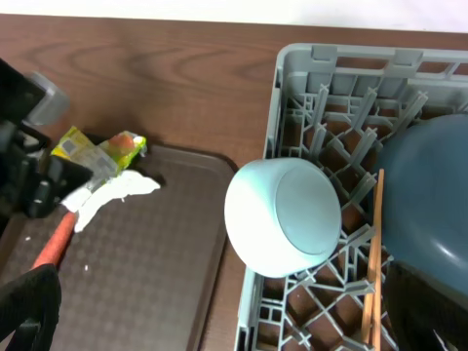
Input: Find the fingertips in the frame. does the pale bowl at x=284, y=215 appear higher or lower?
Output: Higher
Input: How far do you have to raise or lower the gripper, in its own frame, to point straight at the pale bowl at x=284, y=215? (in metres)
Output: Down 0.071 m
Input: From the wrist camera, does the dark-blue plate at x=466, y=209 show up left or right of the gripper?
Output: Right
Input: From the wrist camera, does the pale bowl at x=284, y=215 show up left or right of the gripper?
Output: Right
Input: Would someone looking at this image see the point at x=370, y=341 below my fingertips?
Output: Yes
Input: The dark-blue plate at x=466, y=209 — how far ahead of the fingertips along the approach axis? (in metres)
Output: 0.180 m
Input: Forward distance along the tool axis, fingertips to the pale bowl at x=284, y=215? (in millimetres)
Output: 156 mm
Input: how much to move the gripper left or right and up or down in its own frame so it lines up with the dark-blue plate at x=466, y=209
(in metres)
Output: Right 0.224 m and down 0.079 m
